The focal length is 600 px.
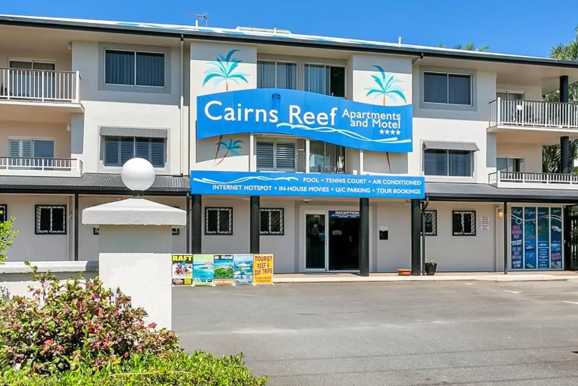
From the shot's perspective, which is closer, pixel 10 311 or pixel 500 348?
pixel 10 311

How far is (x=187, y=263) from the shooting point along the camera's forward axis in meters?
20.0

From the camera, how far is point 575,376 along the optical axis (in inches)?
289

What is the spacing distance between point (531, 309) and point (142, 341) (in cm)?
1200

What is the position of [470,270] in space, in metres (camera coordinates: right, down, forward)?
(7.88, 3.35, 26.12)

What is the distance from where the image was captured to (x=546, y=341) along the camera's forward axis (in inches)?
384

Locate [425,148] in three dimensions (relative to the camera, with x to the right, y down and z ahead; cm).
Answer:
(579, -192, 2559)

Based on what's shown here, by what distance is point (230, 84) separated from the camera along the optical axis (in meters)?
23.3

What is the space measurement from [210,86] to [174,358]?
20.2 m

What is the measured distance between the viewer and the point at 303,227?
80.9 ft

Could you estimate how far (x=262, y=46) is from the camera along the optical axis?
77.7ft

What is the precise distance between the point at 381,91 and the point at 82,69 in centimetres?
1185

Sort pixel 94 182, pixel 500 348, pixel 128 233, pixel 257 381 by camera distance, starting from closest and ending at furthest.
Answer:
pixel 257 381 < pixel 128 233 < pixel 500 348 < pixel 94 182

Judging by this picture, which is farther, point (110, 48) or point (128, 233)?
point (110, 48)

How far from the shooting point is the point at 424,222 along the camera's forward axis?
25540 millimetres

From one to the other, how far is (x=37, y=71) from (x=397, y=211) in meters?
15.3

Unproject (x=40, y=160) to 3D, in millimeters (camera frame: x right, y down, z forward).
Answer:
(-9172, -1185, 21931)

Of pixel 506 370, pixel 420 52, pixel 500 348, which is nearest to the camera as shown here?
pixel 506 370

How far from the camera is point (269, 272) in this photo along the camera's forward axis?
68.7 ft

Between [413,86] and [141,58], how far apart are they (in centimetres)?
1152

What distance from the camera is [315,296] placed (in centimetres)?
1708

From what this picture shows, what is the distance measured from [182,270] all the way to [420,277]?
932 centimetres

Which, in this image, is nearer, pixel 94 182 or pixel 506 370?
pixel 506 370
